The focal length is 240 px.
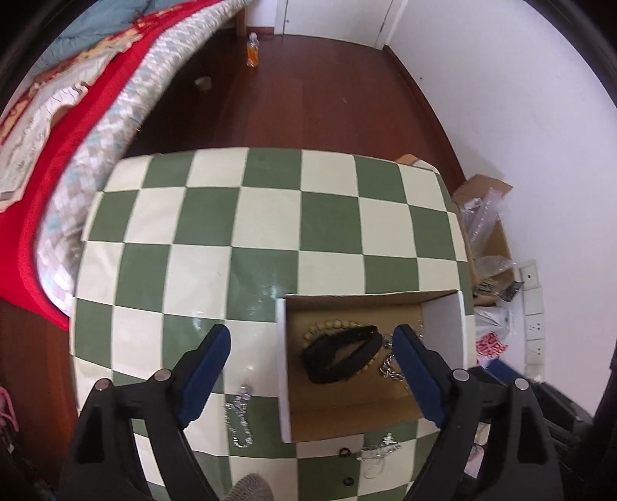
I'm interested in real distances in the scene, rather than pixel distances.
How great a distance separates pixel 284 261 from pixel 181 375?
198mm

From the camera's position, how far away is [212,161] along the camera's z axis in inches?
11.26

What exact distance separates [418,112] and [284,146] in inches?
36.40

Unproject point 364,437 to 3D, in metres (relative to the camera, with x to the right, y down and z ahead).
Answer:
(0.063, 0.205, 0.215)

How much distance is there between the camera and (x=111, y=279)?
218mm

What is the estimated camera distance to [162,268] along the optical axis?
9.31 inches

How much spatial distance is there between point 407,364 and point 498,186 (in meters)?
0.85

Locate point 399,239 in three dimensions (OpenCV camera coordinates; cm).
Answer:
(11.7, -2.9, 29.5)

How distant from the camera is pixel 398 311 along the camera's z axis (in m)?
0.26

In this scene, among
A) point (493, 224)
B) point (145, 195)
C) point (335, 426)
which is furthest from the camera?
point (493, 224)

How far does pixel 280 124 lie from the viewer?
0.90m

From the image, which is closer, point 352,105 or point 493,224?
point 493,224

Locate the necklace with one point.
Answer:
(239, 417)

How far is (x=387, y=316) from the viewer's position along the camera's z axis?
10.26 inches

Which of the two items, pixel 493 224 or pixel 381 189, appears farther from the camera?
pixel 493 224

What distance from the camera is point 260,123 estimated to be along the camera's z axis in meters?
0.89

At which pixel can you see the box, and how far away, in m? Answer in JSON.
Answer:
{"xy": [283, 362], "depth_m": 0.164}

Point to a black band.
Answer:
(339, 358)

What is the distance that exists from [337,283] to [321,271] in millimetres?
23

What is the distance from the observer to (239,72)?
1.00 metres
